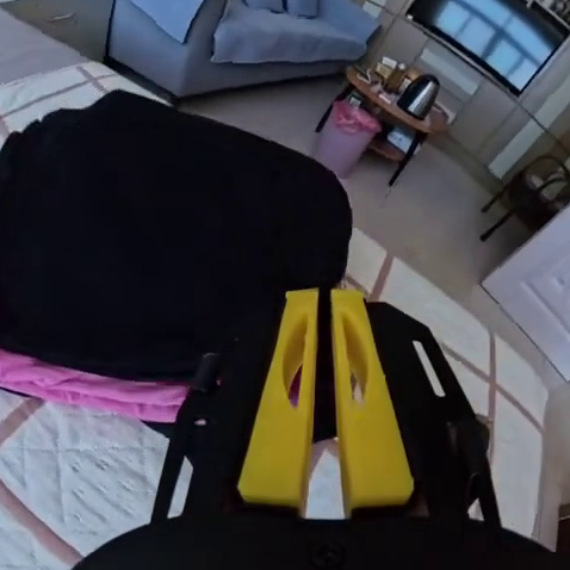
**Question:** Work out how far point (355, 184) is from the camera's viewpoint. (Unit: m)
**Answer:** 1.767 m

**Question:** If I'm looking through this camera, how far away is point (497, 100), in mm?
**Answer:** 2381 mm

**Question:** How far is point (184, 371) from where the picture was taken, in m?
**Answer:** 0.211 m

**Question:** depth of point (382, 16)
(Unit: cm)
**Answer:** 241.3 cm

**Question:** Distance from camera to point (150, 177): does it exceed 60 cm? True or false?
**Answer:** False

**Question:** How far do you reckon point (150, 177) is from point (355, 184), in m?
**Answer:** 1.641 m

